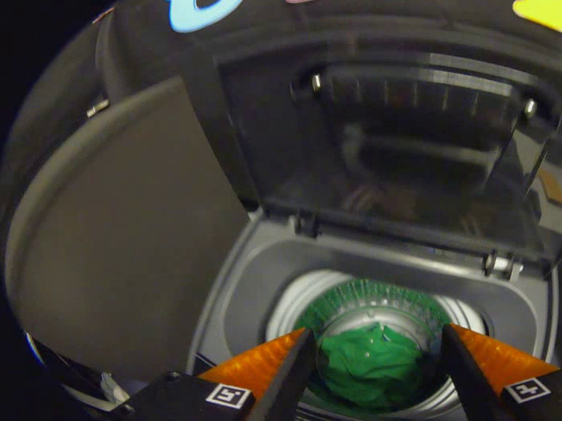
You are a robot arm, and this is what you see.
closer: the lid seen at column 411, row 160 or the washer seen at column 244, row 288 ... the lid
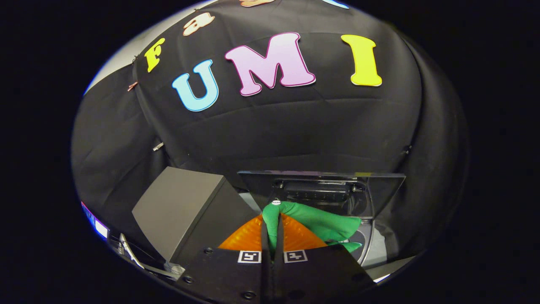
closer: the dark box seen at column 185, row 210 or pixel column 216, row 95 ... the dark box seen at column 185, row 210
